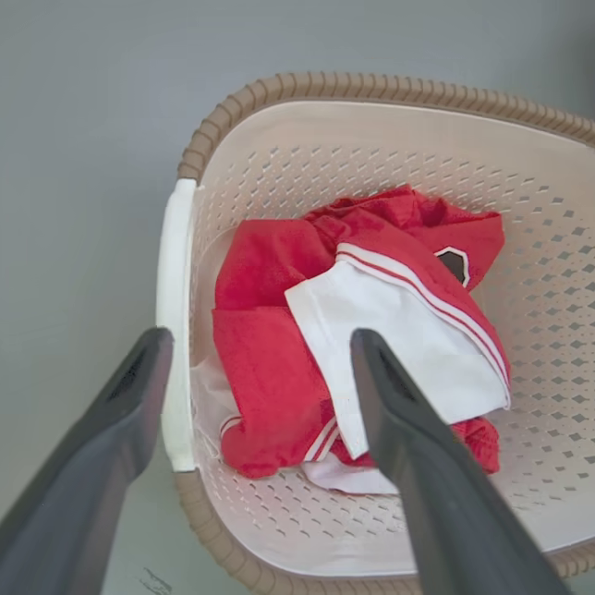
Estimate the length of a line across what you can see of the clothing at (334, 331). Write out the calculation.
Actual size ≈ 14.6 cm
Opposite edges: (216, 347), (481, 312)
Apparent size = sqrt((481 - 216)^2 + (347 - 312)^2) = 267 px
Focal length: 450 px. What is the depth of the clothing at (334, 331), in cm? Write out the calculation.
Depth = focal length * actual size / apparent size = 450 * 14.6 / 267 = 24.6 cm
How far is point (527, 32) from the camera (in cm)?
35.3
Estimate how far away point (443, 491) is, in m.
0.07
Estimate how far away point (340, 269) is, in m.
0.23
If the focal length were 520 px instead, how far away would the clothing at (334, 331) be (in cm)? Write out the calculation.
Depth = focal length * actual size / apparent size = 520 * 14.6 / 267 = 28.4 cm
